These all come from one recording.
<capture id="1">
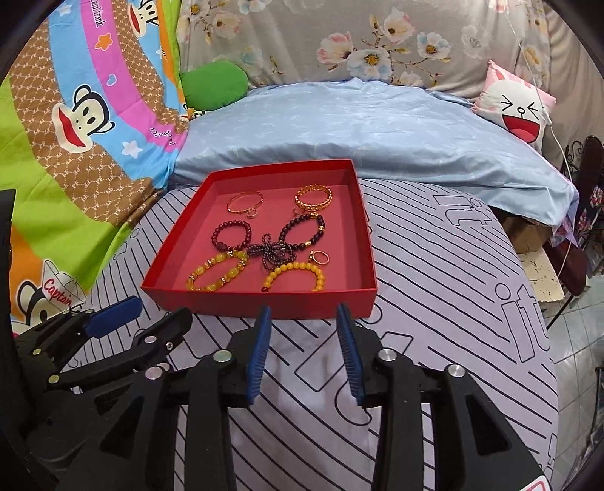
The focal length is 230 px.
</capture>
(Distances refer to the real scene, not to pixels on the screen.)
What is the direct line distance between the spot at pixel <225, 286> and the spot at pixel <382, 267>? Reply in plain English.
Measured in 3D, the distance from the spot at pixel <225, 286> to the spot at pixel <382, 267> is 18.1 centimetres.
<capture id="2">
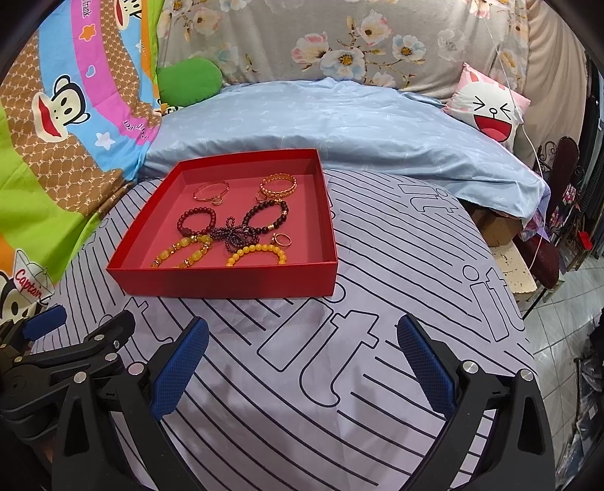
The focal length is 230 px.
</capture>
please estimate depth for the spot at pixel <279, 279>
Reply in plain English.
From the viewpoint of this photo, the spot at pixel <279, 279> is 19.6 centimetres away.
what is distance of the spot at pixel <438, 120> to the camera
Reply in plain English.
The depth of the spot at pixel <438, 120> is 66.1 centimetres.
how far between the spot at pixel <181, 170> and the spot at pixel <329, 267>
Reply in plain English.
The straight-line distance between the spot at pixel <181, 170> and the spot at pixel <329, 267> is 32.6 centimetres.
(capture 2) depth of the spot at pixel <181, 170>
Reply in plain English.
The spot at pixel <181, 170> has a depth from the camera of 34.9 centimetres.
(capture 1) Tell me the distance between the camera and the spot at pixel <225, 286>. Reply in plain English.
Along the camera's viewing axis, the spot at pixel <225, 286> is 26.0 centimetres out.
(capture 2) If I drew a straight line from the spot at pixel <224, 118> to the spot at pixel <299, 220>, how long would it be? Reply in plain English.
The vector from the spot at pixel <224, 118> to the spot at pixel <299, 220> has a length of 49.0 centimetres.
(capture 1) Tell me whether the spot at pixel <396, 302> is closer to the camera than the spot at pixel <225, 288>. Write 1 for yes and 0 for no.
1
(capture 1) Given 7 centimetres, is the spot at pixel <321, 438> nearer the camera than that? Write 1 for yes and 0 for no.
0
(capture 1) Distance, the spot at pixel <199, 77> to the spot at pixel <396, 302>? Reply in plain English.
Going straight from the spot at pixel <199, 77> to the spot at pixel <396, 302> covers 117.2 centimetres.
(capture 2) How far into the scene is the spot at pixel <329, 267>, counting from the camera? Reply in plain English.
The distance from the camera to the spot at pixel <329, 267> is 18.6 centimetres.
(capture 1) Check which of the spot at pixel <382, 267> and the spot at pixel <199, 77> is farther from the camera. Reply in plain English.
Between the spot at pixel <382, 267> and the spot at pixel <199, 77>, the one lying at greater depth is the spot at pixel <199, 77>.
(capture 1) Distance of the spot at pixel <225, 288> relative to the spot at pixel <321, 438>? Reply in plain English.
The 3D distance between the spot at pixel <321, 438> and the spot at pixel <225, 288> comes to 18.7 centimetres.
